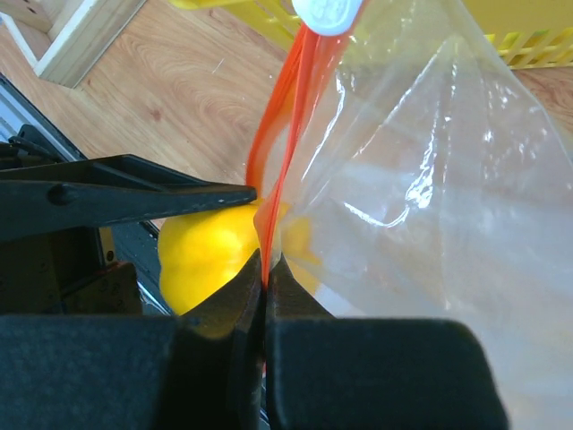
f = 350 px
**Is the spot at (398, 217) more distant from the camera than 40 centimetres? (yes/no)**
no

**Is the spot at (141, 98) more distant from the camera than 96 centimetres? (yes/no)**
no

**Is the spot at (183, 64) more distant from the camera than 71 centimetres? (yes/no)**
no

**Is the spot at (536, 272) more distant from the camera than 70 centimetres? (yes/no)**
no

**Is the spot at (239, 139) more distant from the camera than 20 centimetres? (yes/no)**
yes

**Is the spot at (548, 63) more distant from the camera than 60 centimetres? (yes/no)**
no

